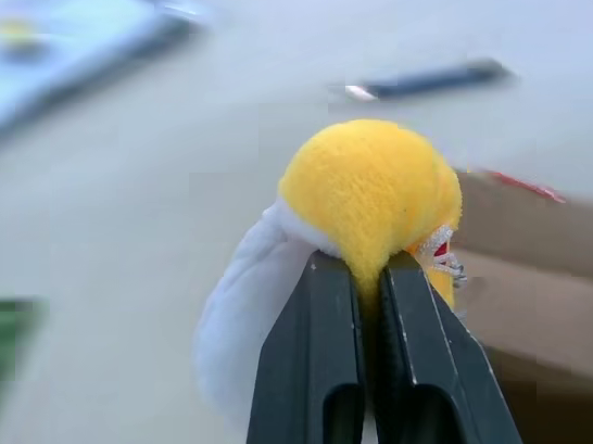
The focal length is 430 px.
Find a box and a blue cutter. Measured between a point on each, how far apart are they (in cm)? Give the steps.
Box: at (568, 278), depth ≈ 24.0 cm
Blue cutter: at (427, 80), depth ≈ 36.6 cm
Offset in the image plane ≈ 16.2 cm
Depth offset = 36.6 - 24.0 = 12.6 cm
Distance = sqrt(offset in the image plane^2 + depth offset^2) = sqrt(16.2^2 + 12.6^2) = 20.5 cm
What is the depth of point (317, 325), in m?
0.07
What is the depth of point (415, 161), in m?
0.09
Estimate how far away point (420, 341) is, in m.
0.06
